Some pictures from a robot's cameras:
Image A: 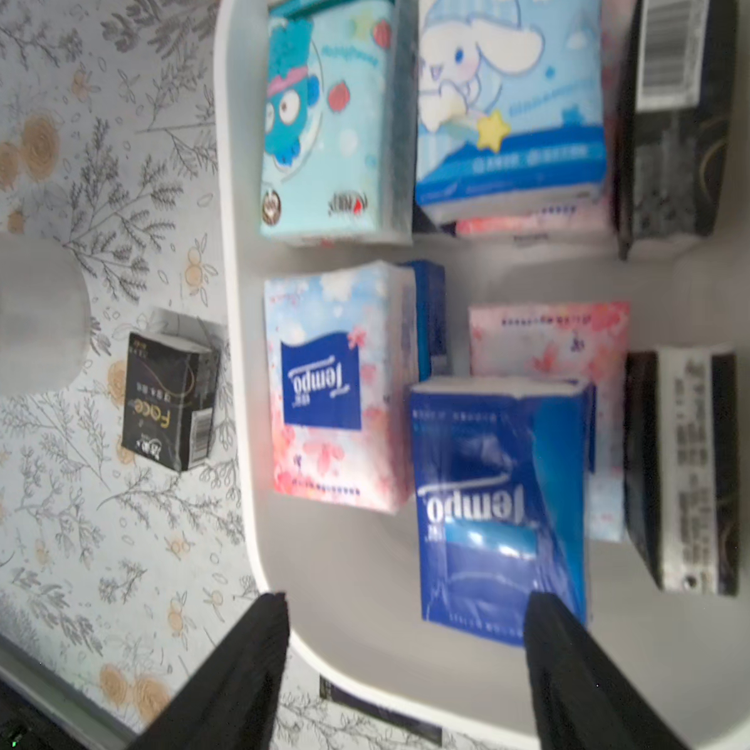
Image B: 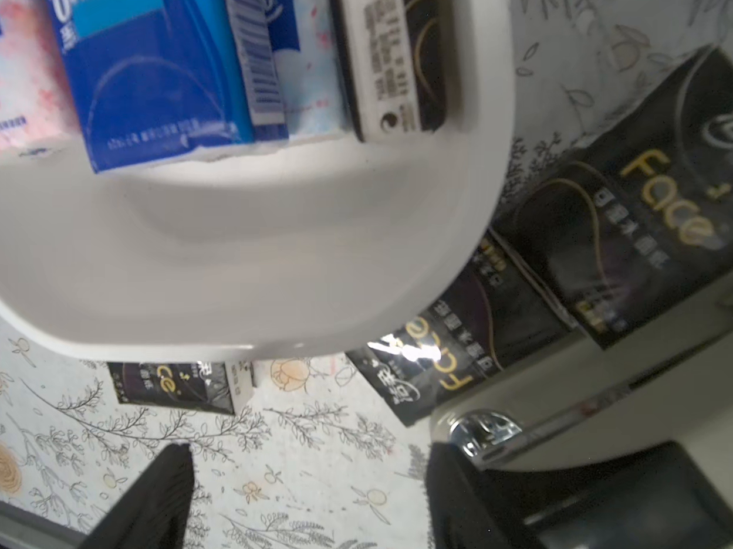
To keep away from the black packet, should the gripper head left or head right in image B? left
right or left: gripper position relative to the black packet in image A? right
